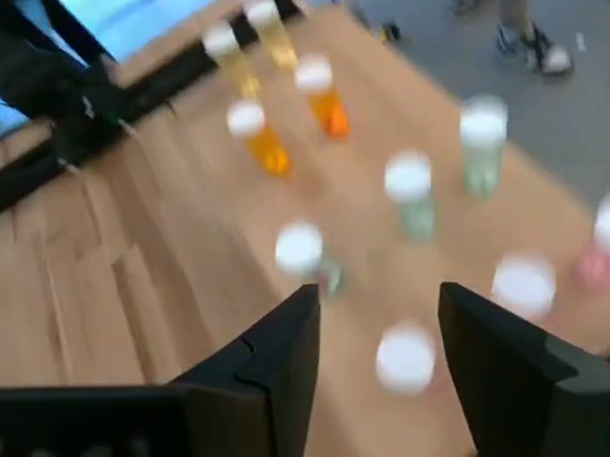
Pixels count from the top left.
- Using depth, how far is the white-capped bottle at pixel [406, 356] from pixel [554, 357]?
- 0.127 m
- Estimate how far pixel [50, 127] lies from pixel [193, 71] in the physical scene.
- 0.282 m
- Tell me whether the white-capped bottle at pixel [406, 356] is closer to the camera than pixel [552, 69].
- Yes
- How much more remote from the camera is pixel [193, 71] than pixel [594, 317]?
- 0.458 m
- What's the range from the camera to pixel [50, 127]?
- 0.752 m
